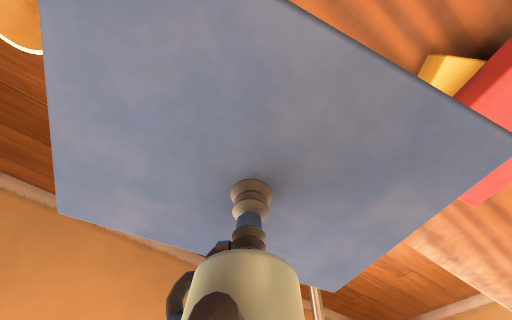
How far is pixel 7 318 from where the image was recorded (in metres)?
1.012

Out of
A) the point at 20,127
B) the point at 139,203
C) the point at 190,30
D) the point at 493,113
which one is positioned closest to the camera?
the point at 190,30

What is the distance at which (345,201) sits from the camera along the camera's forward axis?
0.388 ft

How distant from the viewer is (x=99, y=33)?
7.8cm

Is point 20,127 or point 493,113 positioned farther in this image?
point 20,127

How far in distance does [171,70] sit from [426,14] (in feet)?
1.116

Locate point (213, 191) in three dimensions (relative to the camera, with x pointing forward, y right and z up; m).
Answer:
(0.117, -0.025, -0.019)

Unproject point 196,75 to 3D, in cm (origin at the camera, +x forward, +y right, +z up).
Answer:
(8.5, -2.5, 3.6)

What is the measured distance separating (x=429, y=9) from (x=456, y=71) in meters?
0.086

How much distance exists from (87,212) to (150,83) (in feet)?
0.332

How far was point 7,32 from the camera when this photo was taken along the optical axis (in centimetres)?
20.7

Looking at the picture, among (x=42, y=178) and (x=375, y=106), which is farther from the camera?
(x=42, y=178)

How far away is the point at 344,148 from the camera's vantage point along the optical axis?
3.95 inches

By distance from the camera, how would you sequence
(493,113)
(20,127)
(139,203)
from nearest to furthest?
(139,203), (493,113), (20,127)

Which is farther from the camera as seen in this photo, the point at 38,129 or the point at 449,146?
the point at 38,129

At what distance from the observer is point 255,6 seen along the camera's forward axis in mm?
72

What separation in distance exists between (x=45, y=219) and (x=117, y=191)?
1901mm

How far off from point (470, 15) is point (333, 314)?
283.8cm

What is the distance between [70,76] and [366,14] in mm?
319

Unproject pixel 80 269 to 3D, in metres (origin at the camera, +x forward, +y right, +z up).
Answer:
(1.301, -1.147, -0.716)

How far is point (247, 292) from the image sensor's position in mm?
55

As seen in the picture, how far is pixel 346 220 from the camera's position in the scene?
12.6cm

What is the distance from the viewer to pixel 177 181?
11.4 centimetres
